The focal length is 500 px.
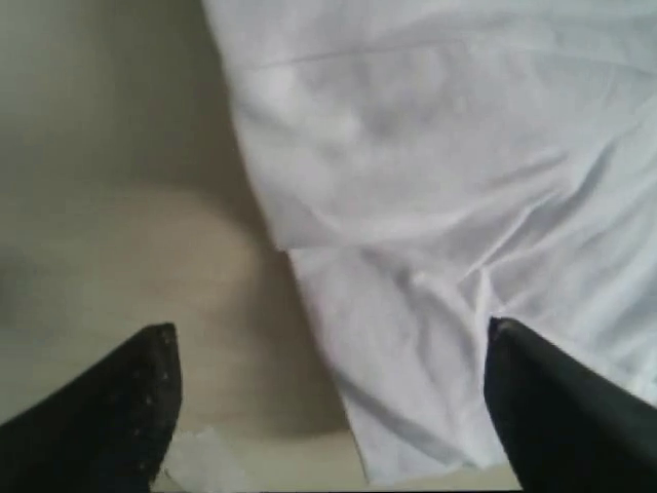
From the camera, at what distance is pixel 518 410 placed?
10.2cm

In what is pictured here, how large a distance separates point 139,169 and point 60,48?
0.095 ft

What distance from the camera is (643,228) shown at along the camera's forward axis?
0.542 ft

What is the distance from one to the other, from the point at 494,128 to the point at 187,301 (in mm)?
91

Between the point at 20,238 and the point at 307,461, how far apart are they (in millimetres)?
127

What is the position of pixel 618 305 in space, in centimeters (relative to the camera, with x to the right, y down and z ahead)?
(10.3, 2.9, 17.9)

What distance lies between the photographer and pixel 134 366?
0.096m

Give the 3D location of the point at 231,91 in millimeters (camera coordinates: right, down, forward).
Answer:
(-19, -27, 103)

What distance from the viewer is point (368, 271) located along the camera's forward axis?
145 millimetres

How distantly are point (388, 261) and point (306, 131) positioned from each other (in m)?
0.051

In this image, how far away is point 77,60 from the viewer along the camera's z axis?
106 mm

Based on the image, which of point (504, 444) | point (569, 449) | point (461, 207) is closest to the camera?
point (569, 449)

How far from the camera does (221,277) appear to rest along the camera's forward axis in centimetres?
13.9

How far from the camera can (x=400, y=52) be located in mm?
111

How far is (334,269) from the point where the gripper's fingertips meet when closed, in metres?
0.029

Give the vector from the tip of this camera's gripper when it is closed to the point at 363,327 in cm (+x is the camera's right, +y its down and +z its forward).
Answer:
(1.0, -0.1, 3.1)

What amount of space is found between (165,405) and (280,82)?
7.3 centimetres

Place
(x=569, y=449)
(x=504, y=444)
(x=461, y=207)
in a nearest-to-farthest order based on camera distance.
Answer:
(x=569, y=449), (x=504, y=444), (x=461, y=207)

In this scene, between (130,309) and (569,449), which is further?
(130,309)

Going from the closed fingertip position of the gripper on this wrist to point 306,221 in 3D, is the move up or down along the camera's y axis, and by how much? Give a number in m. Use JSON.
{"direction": "up", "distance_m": 0.032}

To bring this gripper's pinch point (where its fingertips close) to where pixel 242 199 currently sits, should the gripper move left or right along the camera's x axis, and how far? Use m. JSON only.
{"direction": "left", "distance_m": 0.023}

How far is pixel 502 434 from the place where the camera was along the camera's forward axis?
110 mm

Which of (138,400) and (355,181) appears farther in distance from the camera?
(355,181)

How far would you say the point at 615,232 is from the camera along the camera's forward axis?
6.39 inches

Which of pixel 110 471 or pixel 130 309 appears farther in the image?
pixel 130 309

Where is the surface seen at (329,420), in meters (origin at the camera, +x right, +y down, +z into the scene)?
(0.001, 0.070, 0.181)

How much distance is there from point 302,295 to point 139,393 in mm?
55
